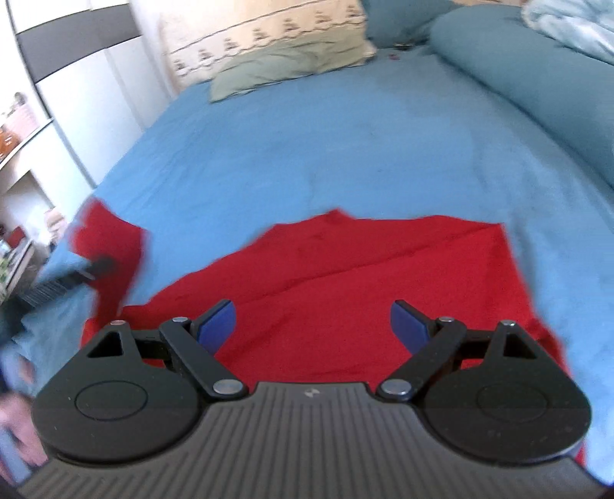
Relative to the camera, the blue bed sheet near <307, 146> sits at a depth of 52.0 cm.
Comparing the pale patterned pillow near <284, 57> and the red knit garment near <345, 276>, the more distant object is the pale patterned pillow.
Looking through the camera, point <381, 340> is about 23.3 cm away.
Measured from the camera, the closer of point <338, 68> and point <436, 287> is point <436, 287>.
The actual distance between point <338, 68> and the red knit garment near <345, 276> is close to 85.3 cm.
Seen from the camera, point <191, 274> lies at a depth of 34.8 cm.
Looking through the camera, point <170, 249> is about 39.6 cm away.
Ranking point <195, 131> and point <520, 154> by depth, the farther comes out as point <195, 131>.
